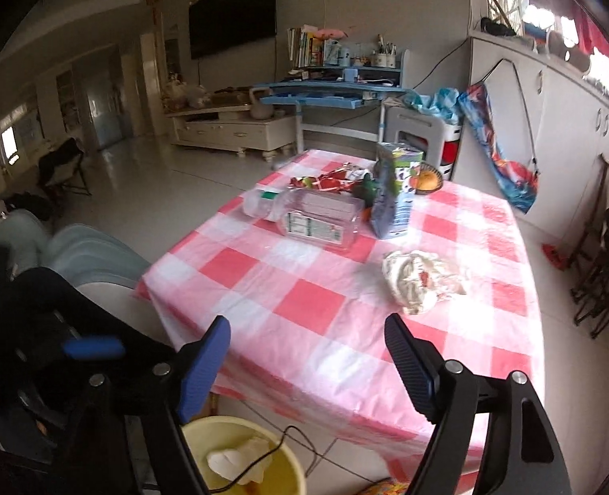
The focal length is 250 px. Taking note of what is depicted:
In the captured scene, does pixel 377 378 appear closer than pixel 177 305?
Yes

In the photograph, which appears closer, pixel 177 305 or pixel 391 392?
pixel 391 392

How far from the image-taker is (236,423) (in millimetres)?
288

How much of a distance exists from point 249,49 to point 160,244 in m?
1.775

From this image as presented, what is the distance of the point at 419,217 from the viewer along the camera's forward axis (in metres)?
0.367

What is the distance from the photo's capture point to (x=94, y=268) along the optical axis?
1.222 ft

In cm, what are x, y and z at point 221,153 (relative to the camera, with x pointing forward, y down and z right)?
(199.6, -84.1, -73.5)

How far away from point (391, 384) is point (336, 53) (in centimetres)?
171.1

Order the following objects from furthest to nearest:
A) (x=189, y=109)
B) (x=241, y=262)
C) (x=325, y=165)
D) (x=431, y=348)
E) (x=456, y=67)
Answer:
(x=189, y=109) > (x=456, y=67) > (x=325, y=165) > (x=241, y=262) > (x=431, y=348)

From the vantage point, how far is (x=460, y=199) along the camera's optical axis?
0.410m

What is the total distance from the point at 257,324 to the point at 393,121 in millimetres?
1315

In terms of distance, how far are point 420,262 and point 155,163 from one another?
2.605 m

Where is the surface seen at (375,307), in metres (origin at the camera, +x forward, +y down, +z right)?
(0.240, 0.061, 0.073)

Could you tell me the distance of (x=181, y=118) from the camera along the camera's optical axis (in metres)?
2.082

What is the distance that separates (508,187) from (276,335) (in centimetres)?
130.2

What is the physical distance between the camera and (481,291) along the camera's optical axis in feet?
0.793

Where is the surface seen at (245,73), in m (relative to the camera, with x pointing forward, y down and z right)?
(1.753, -1.546, -0.520)

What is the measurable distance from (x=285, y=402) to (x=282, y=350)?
0.069 meters

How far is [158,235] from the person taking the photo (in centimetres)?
113.6

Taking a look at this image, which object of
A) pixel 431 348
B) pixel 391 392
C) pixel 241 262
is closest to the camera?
pixel 431 348

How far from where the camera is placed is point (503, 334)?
191mm

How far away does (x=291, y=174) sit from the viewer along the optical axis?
1.585 ft
